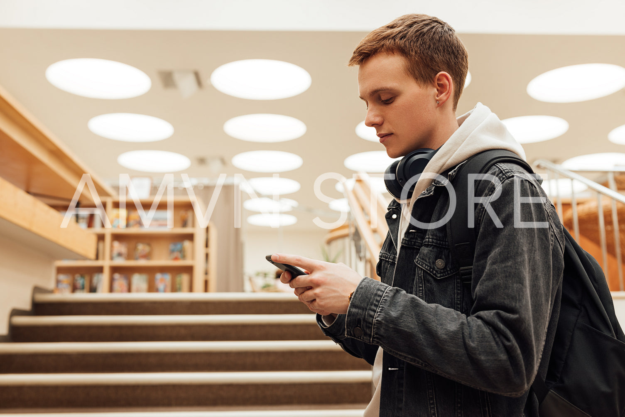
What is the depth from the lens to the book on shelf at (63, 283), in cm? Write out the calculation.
Edge pixels: (64, 273), (64, 292)
True size parallel to the image plane ~ 26.1 cm
Apparent size = 292 - 273 = 19 px
Focal length ~ 480 px
Depth = focal length * true size / apparent size = 480 * 26.1 / 19 = 659.4 cm
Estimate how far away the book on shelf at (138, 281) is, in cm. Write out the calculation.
Edge pixels: (139, 273), (139, 292)
True size parallel to the image plane ~ 26.9 cm
Apparent size = 292 - 273 = 19 px
Depth = focal length * true size / apparent size = 480 * 26.9 / 19 = 679.6 cm
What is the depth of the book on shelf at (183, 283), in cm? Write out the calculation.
Edge pixels: (182, 273), (182, 292)
True size parallel to the image plane ~ 27.4 cm
Apparent size = 292 - 273 = 19 px
Depth = focal length * true size / apparent size = 480 * 27.4 / 19 = 692.2 cm
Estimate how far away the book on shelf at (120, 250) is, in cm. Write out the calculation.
Edge pixels: (118, 241), (118, 260)
True size parallel to the image plane ~ 27.1 cm
Apparent size = 260 - 241 = 19 px
Depth = focal length * true size / apparent size = 480 * 27.1 / 19 = 684.6 cm
